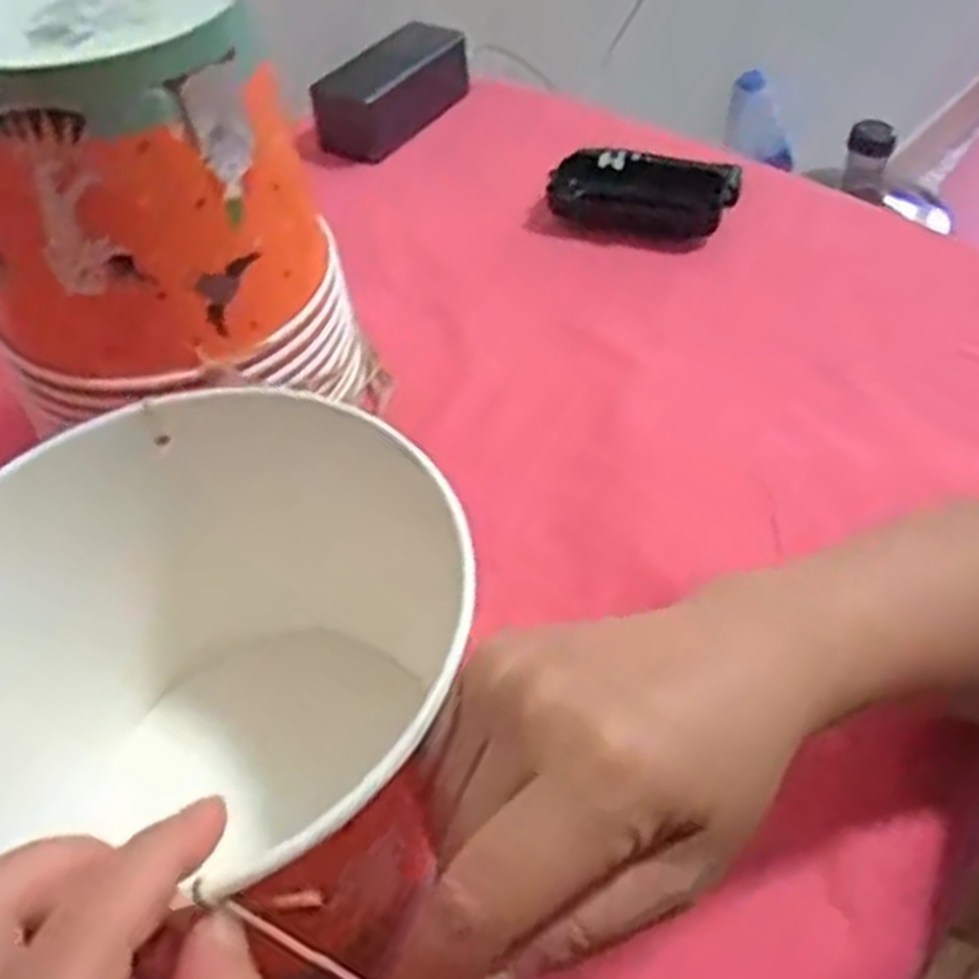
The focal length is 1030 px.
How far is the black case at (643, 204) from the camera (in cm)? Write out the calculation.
Opposite edges: (547, 179), (734, 205)
True size ≈ 12.3 cm
Size in pixels = sqrt((734 - 547)^2 + (205 - 179)^2) = 189 px
Distance from the camera = focal length * true size / size in pixels = 1030 * 12.3 / 189 = 67.0 cm
